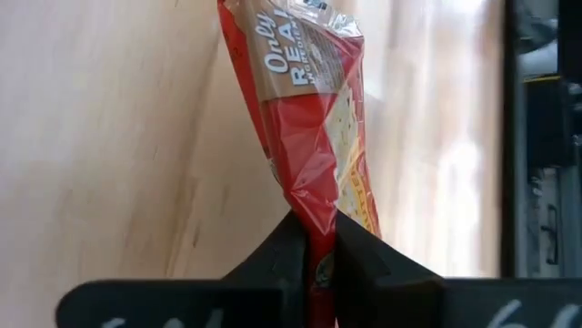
Query: Could you check which is nearer to the camera, the spot at pixel [73, 145] or the spot at pixel [409, 150]?
Result: The spot at pixel [73, 145]
Query: The spot at pixel [370, 292] and the spot at pixel [85, 151]: which one is nearer to the camera?
Result: The spot at pixel [370, 292]
Query: The spot at pixel [204, 266] is less than 0.09 m from camera, true?
Result: Nope
Query: Quick one: depth of the spot at pixel [538, 125]?
Result: 1.824 m
Query: What depth does the camera see the spot at pixel [176, 120] at?
Result: 0.133 m
Query: If you stretched a string from the spot at pixel [73, 145] straight to the spot at pixel [370, 292], how long would it be?
Result: 0.114 m
Query: If you stretched a string from the spot at pixel [85, 151] straight to the spot at pixel [176, 120], how long would it be?
Result: 0.037 m
